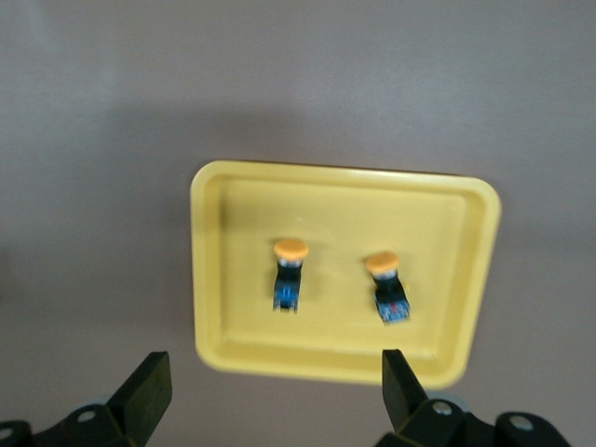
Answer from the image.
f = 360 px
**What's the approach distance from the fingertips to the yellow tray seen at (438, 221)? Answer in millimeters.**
252

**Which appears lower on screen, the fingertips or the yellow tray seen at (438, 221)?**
the fingertips

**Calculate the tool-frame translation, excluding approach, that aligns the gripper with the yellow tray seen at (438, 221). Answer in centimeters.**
right 17.1, up 3.5

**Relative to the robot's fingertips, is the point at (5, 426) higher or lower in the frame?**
lower

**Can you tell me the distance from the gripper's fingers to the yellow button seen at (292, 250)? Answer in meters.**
0.245

